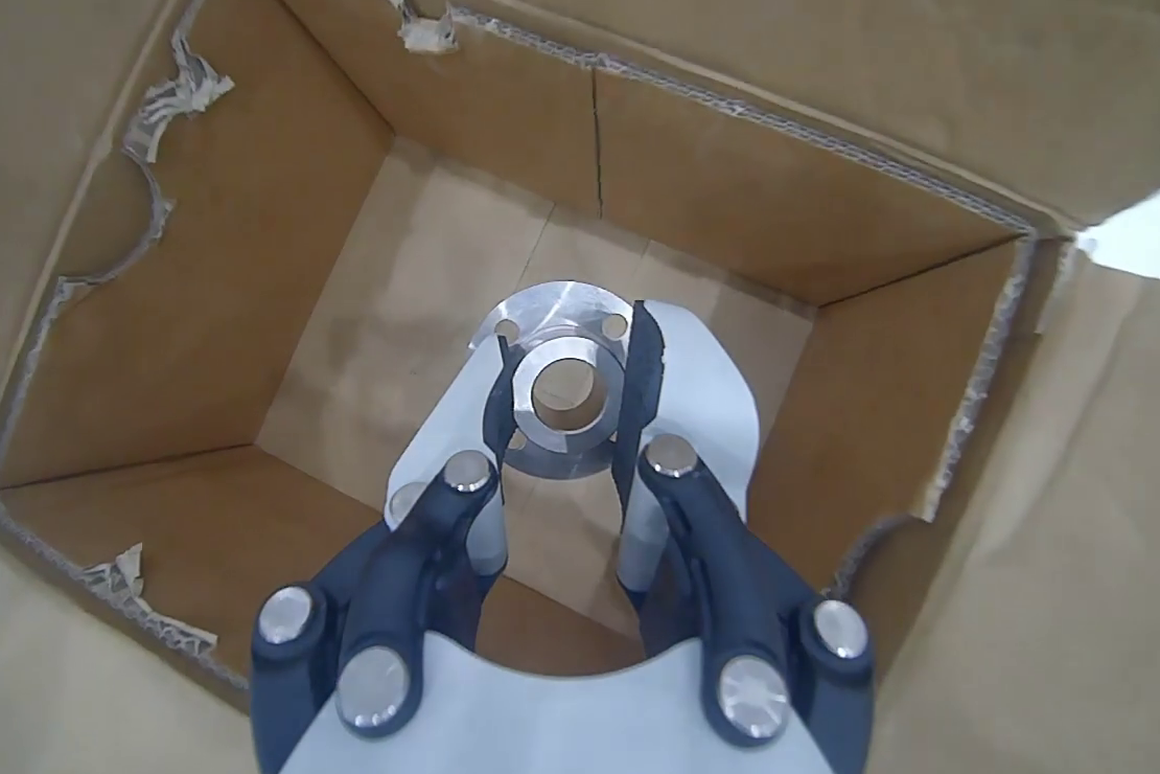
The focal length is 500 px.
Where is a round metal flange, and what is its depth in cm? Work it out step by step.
Pixel: (554, 321)
Edge pixels: (532, 474), (557, 281)
Size in the image = sqrt((557 - 532)^2 + (474 - 281)^2) = 195 px
Physical size: about 5.0 cm
Distance from the camera = focal length * physical size / size in the image = 500 * 5.0 / 195 = 12.8 cm
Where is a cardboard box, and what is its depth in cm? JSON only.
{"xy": [824, 91], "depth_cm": 12.8}
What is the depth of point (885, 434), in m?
0.174
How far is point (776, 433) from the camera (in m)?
0.284
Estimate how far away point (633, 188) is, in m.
0.238
